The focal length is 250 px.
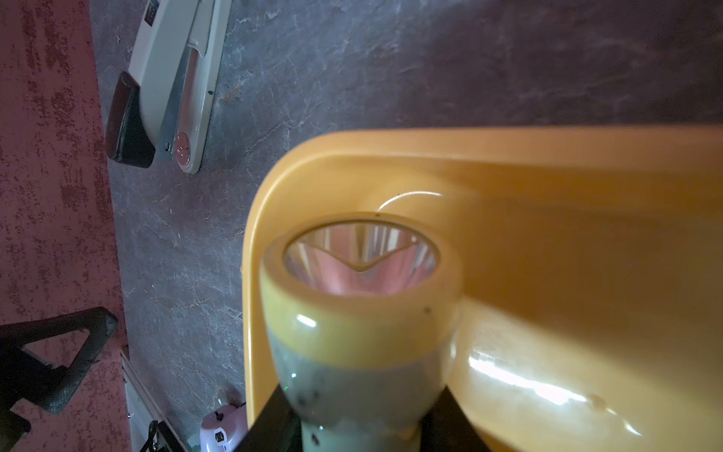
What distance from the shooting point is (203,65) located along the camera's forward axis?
0.201 metres

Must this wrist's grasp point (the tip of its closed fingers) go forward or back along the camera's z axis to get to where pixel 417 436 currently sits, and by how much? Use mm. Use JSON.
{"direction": "back", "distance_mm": 28}

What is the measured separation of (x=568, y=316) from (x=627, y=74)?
0.078 m

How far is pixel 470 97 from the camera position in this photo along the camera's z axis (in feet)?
0.349

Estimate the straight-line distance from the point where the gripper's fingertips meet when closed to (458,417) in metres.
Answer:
0.038

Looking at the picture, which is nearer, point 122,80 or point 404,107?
point 404,107

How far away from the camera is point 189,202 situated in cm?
26.7

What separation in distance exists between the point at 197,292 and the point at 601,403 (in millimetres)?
330

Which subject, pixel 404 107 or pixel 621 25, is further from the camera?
pixel 404 107

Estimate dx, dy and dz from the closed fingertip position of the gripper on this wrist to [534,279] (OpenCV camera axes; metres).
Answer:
(0.068, -0.030, 0.002)

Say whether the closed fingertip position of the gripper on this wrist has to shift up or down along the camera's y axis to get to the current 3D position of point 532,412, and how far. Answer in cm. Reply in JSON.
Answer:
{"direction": "down", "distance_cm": 2.3}

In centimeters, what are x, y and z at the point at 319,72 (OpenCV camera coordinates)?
(-2.2, -8.2, 14.9)

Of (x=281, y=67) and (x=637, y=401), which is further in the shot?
(x=281, y=67)

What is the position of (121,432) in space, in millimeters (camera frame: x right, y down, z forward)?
(-537, 450, 578)

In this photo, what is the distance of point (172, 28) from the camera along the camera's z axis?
174 mm

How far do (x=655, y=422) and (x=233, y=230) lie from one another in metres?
0.258

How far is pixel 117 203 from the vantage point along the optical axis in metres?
0.414

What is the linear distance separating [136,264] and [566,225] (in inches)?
20.61

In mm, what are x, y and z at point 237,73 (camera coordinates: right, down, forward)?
(-91, -105, 193)

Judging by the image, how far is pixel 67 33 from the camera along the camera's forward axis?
39.7 cm

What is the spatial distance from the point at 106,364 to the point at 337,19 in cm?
75.2

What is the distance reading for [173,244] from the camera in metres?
0.306

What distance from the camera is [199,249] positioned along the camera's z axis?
26.9 cm

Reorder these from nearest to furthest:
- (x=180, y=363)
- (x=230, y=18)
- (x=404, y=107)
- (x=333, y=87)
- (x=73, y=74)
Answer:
1. (x=404, y=107)
2. (x=333, y=87)
3. (x=230, y=18)
4. (x=180, y=363)
5. (x=73, y=74)

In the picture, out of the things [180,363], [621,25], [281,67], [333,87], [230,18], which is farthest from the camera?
[180,363]

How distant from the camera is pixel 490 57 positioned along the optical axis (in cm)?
10.1

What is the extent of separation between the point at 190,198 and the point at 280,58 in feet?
0.573
